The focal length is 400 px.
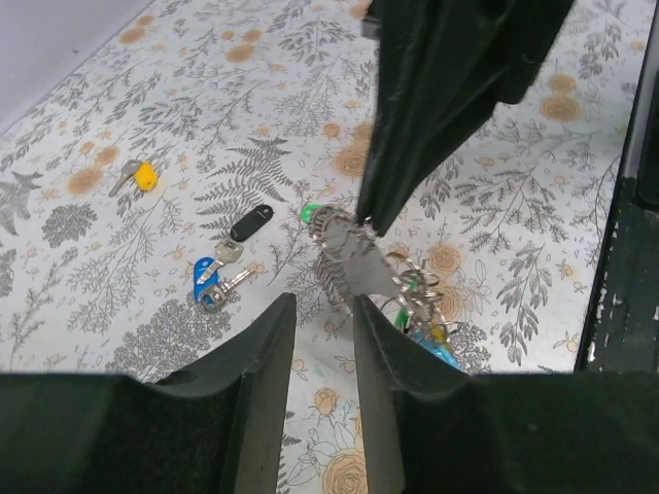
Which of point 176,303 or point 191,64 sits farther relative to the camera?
point 191,64

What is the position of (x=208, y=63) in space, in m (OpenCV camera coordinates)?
(-0.167, -0.256, 0.538)

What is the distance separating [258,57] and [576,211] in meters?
0.423

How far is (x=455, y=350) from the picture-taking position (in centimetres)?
30.3

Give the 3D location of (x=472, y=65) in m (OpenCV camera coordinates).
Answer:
(0.042, -0.057, 0.120)

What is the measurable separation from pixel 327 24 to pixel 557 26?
0.481 metres

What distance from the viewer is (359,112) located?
44.8cm

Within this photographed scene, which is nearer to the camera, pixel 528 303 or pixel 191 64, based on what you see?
pixel 528 303

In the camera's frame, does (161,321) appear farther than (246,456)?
Yes

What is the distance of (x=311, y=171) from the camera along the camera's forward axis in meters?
0.413

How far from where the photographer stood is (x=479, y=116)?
16.7 centimetres

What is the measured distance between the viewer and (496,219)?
354 millimetres

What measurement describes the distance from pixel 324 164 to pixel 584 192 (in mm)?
245

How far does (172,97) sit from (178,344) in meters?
0.336

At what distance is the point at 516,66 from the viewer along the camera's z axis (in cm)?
15.0

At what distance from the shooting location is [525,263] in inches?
13.00

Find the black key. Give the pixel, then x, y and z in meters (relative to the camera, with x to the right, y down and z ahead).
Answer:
(249, 222), at (-0.079, -0.028, 0.387)

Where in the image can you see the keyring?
(345, 262)

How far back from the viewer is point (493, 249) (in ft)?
1.118
